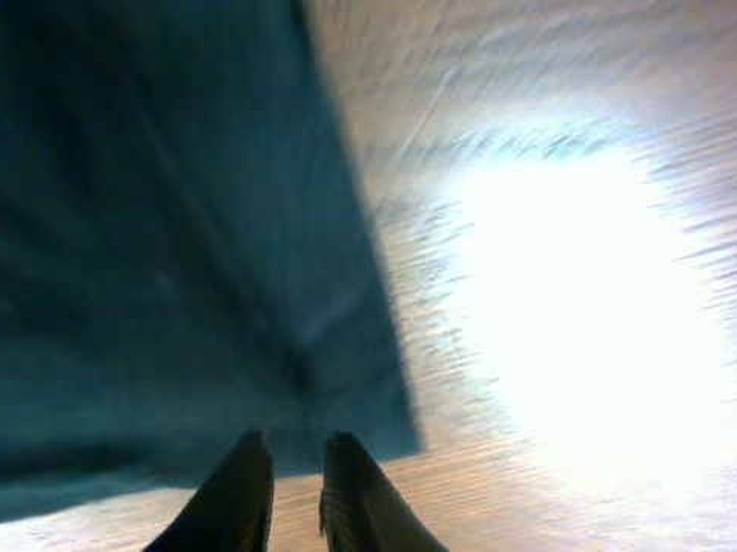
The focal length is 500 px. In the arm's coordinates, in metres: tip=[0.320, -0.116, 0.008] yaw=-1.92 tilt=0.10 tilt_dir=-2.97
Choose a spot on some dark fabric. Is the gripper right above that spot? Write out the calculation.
Dark fabric: at (99, 304)
Where the gripper would land: (293, 394)
Offset right in the picture: about -0.037 m
Offset up in the picture: about 0.025 m
Picture right, in the arm's axes = (cos(yaw), sin(yaw)) = (cos(-1.92), sin(-1.92)) = (-0.342, -0.940)
Picture up, in the arm's axes = (-sin(yaw), cos(yaw)) = (0.940, -0.342)
Move = offset right * picture right + offset up * picture up = -0.037 * (-0.342, -0.940) + 0.025 * (0.940, -0.342) = (0.036, 0.026) m
Goal = tip + move = (0.320, -0.116) + (0.036, 0.026) = (0.356, -0.090) m
Length of the move = sqrt(0.036^2 + 0.026^2) = 0.044 m
Lined up (within 0.02 m)? 0.044 >= 0.02, so no
